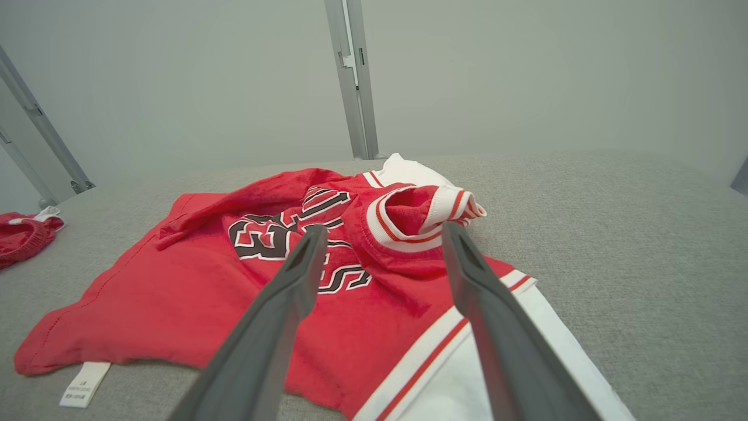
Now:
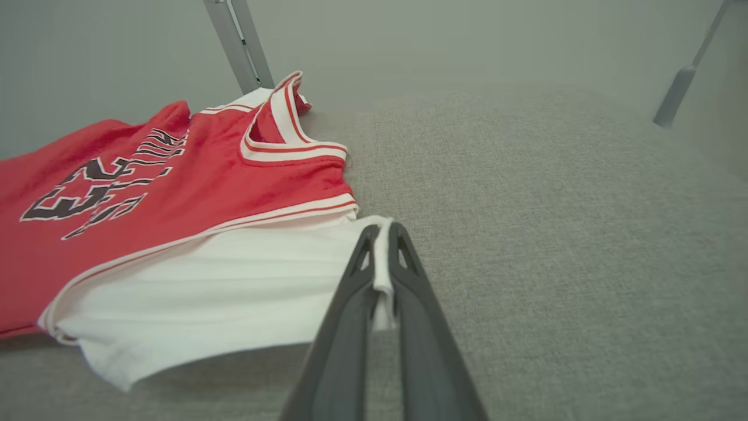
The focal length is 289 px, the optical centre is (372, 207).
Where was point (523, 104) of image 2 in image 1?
[621, 167]
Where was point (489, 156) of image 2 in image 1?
[602, 206]
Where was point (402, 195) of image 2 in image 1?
[539, 226]
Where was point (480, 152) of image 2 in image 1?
[594, 202]
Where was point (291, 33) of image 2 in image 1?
[398, 91]
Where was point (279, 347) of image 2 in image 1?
hidden
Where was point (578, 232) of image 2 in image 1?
[684, 266]
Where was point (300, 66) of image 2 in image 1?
[400, 117]
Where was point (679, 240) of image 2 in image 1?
out of view
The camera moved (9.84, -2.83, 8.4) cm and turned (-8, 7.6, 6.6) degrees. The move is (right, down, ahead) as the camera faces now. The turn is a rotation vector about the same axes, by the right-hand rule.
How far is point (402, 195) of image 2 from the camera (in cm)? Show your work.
Match in image 1: (539, 226)
Lens distortion: small
Corrected for the turn = (539, 226) rotated by (8, -7.6, -6.6) degrees = (491, 170)
Parallax in x = 491 - 402 = 89 px
Pixels from centre = 491 - 372 = 119 px
Depth = (focal length * move right - pixels from centre * move ahead) / parallax = (289 * 9.84 - 119 * 8.4) / 89 = (2843.76 - 999.6) / 89 = 1844.16 / 89 = 20.7 cm
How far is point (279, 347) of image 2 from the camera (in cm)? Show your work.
Match in image 1: hidden, so can't triangulate
Depth by eye ≈ 13.4 cm
